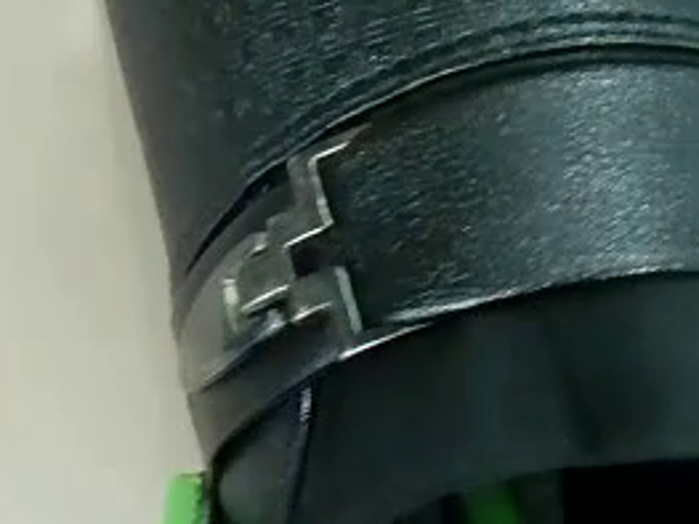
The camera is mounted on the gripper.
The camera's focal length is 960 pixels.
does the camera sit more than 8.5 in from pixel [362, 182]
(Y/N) N
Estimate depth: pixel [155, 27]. It's about 4.7 in away.
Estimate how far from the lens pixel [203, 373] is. 4.5 in.
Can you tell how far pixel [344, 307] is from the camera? About 3.8 in from the camera.
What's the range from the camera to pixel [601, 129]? 3.7 in.
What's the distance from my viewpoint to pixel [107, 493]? Its depth is about 7.6 in.
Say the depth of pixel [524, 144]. Approximately 3.7 in.
